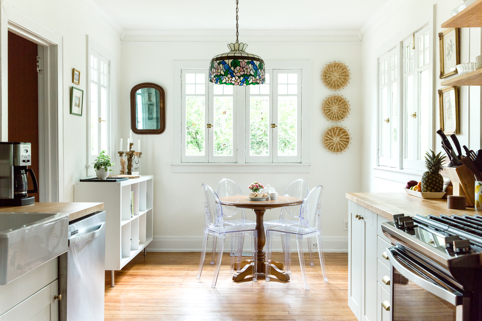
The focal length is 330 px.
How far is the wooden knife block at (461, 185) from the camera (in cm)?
173.8
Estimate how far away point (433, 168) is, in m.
2.05
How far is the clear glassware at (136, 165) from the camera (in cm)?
388.5
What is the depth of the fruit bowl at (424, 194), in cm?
203.5
